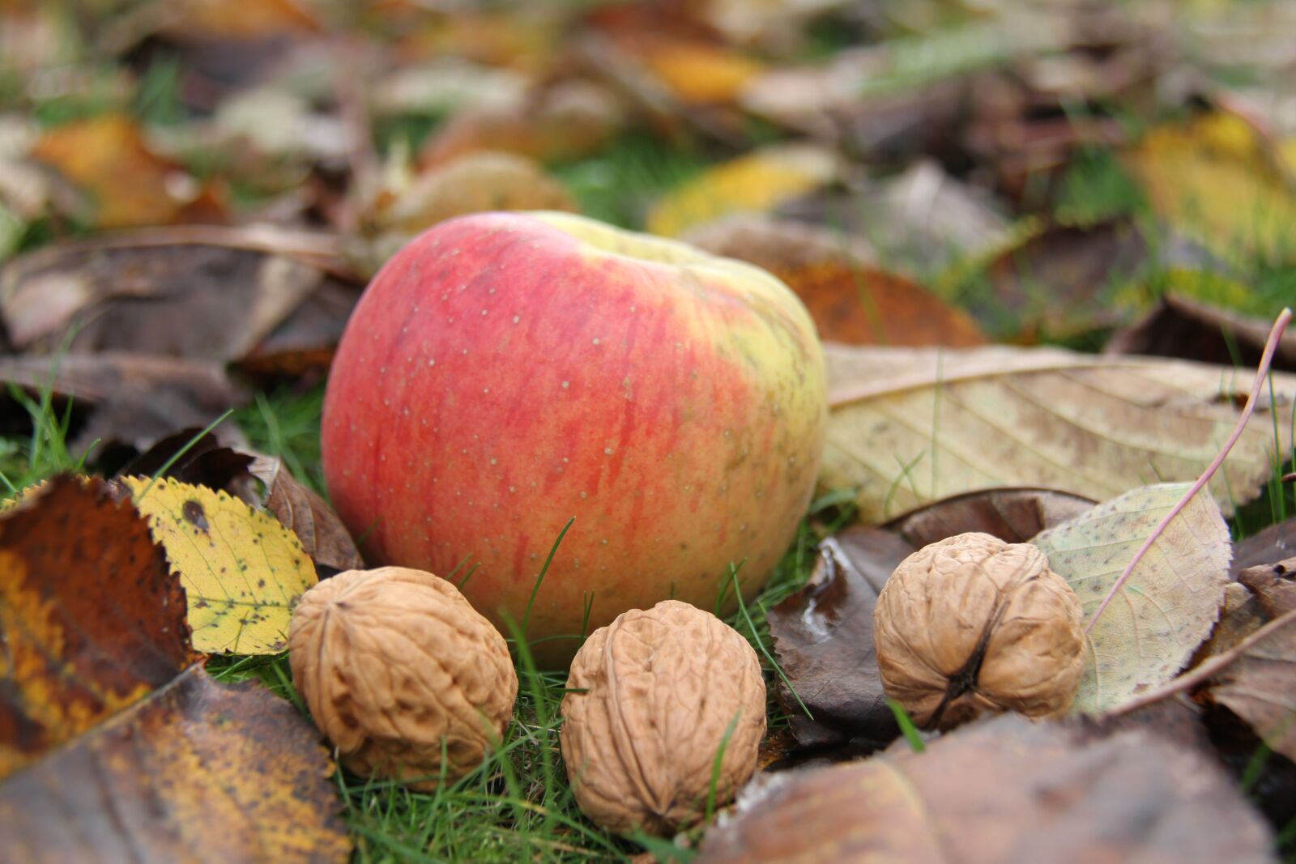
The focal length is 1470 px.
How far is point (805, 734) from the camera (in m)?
0.223
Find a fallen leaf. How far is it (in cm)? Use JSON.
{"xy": [841, 284], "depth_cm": 33.6}
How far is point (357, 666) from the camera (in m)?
0.206
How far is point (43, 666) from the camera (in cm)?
19.5
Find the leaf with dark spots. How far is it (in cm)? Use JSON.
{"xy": [839, 644], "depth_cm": 23.8}
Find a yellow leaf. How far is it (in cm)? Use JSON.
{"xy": [227, 565], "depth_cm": 23.4}
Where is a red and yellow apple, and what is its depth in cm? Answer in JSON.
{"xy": [572, 419], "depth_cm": 23.4}
